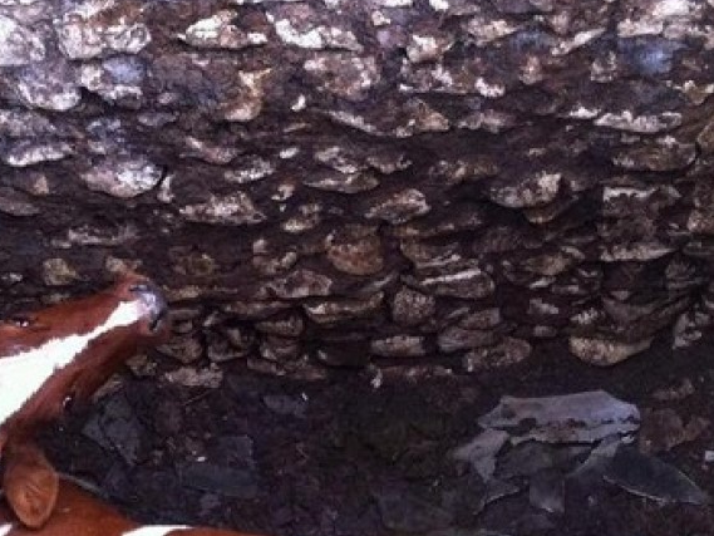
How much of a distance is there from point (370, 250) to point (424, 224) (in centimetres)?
15

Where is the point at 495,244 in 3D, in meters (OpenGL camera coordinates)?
(0.32, 0.06, -3.38)

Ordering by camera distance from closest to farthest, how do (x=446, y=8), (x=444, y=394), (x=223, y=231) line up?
(x=446, y=8), (x=223, y=231), (x=444, y=394)

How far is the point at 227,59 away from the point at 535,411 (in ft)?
4.97

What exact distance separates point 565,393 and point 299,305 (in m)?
0.81

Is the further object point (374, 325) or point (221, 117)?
point (374, 325)

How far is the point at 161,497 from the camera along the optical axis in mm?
3779

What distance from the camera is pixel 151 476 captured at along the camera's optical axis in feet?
12.5

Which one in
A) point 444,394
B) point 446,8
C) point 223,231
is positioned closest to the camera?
point 446,8

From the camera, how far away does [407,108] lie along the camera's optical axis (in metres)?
2.93

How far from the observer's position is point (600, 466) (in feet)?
12.6

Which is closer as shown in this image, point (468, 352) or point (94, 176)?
point (94, 176)

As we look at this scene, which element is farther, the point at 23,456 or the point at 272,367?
the point at 272,367

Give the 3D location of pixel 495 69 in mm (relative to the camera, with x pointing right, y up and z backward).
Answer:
(272, 392, -2868)

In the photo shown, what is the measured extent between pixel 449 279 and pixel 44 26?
4.04 feet

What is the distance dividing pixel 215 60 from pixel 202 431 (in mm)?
1354

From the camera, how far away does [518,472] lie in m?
3.85

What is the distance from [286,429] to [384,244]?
748 millimetres

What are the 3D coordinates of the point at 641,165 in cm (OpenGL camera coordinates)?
(61, 22, -313)

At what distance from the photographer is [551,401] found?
387cm

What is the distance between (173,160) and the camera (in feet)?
9.97

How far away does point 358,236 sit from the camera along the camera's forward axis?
3.31 metres

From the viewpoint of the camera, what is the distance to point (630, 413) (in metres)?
3.86
